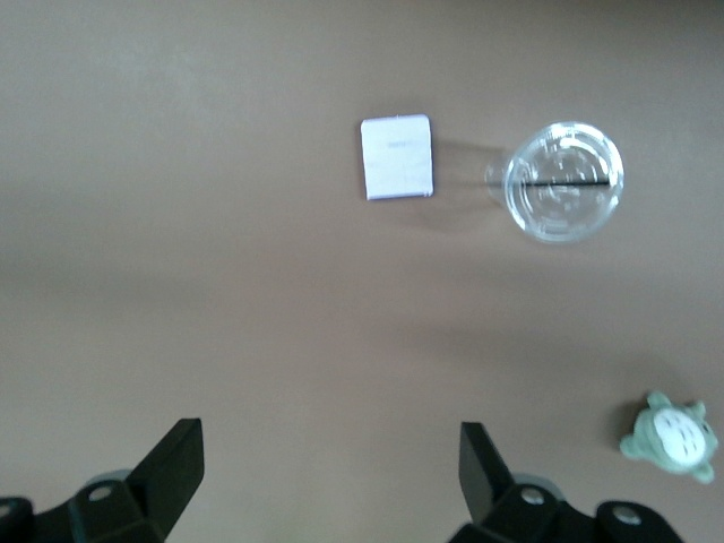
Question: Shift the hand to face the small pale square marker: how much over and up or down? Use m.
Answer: 0.048 to the right / 0.165 up

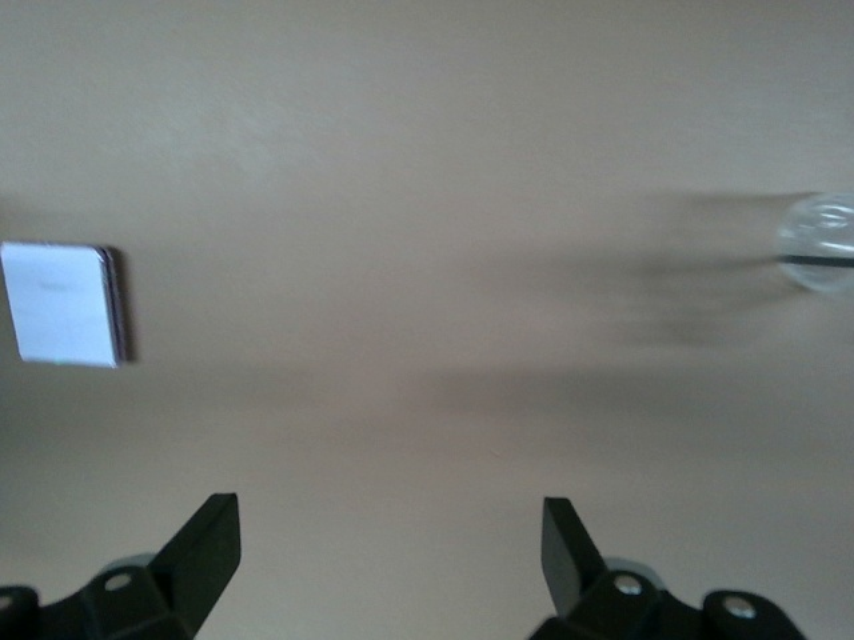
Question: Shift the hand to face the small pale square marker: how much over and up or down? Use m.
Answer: 0.242 to the left / 0.062 up

